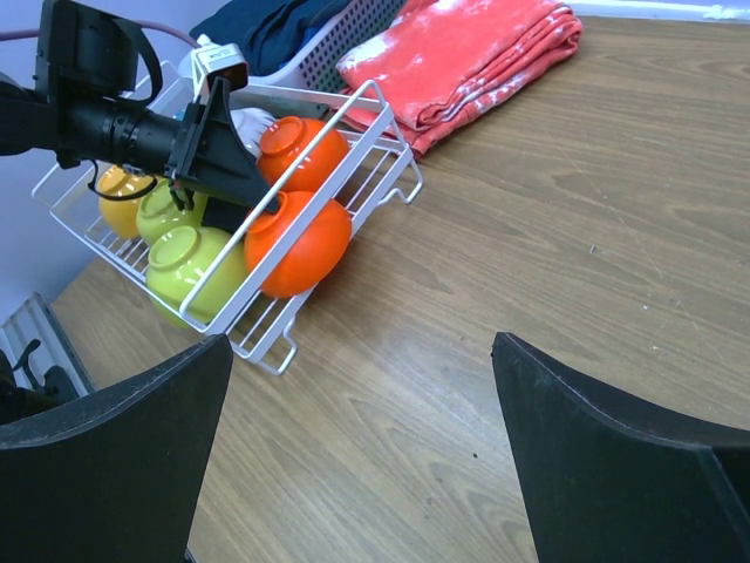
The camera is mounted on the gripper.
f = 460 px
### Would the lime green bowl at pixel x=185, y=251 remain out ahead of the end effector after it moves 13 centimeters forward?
Yep.

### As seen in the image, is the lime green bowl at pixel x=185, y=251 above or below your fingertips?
Above.

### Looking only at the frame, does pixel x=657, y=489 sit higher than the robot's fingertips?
Nope.

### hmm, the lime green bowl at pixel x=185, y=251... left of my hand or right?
Left.

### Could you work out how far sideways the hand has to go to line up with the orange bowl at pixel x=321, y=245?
Left by 4.1 centimeters.

